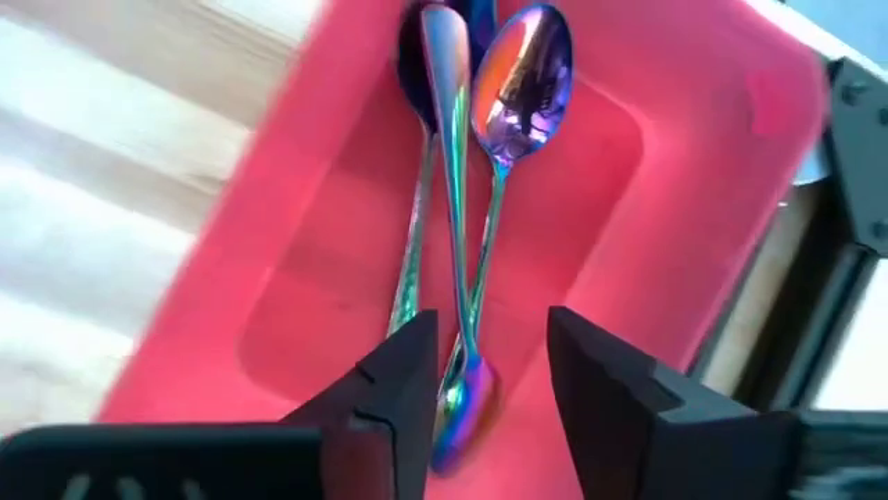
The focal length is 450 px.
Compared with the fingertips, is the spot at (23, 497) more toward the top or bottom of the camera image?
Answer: Bottom
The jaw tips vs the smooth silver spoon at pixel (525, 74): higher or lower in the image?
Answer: Lower
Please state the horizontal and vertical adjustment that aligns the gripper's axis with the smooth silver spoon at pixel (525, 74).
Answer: Right 0.6 inches, then up 2.3 inches
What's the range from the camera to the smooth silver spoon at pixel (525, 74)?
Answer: Roughly 6.1 inches
